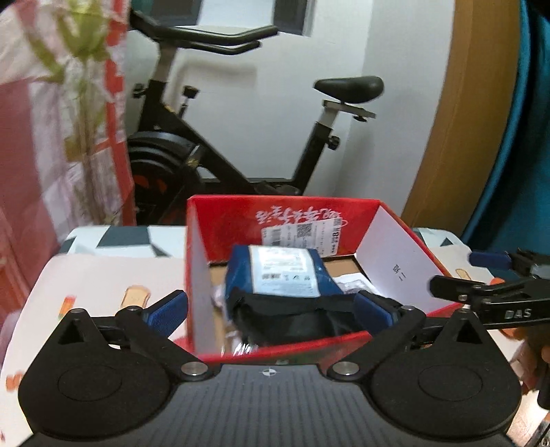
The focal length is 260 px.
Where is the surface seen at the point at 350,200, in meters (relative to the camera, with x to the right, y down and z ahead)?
(0.124, -0.048, 0.384)

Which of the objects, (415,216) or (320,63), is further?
(320,63)

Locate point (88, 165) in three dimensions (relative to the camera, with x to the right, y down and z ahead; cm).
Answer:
(-40.7, -14.5, 45.3)

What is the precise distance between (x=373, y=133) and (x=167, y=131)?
78.1 centimetres

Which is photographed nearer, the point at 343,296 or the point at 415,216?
the point at 343,296

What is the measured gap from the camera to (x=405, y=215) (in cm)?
75.2

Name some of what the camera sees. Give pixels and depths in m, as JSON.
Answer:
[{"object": "blue pouch", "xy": [282, 272], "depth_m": 0.344}, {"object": "red box", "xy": [309, 224], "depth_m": 0.387}]

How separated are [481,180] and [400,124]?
353 mm

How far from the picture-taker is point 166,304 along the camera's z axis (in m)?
0.11

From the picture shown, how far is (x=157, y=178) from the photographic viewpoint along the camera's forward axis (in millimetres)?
815

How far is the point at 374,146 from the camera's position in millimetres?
934

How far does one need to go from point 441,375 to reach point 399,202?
84.9 centimetres

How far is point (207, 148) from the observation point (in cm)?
81.7

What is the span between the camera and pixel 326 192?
131.1cm

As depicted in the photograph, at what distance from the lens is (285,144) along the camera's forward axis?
1114 millimetres

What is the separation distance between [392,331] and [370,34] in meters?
1.25

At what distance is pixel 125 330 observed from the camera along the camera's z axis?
0.244 ft

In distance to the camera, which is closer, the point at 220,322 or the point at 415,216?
the point at 220,322
